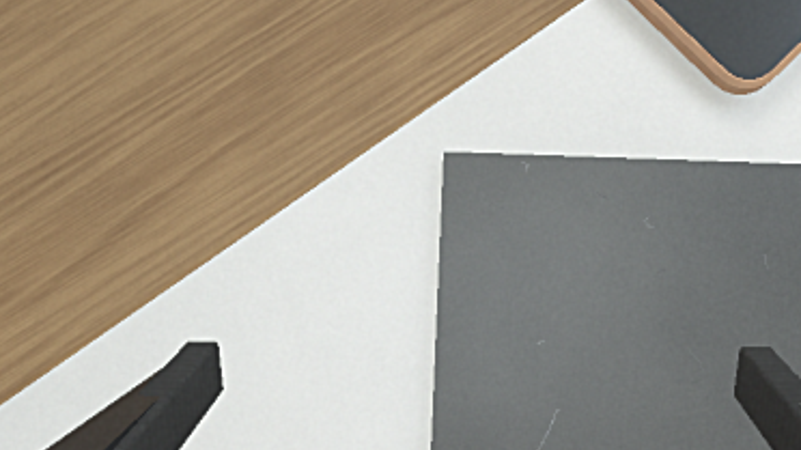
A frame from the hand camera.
The arm brings its fingertips to the spot at pixel [259, 375] by translating the gripper 6 cm left, 3 cm down and 5 cm forward.
Along the tool axis, the tile sits beyond the tool tip by 5 cm.
The forward distance from the fingertips along the gripper's pointing direction to the spot at pixel [291, 356] is 5 cm.
Seen from the wrist camera, the tile is offset from the fingertips by 4 cm right.
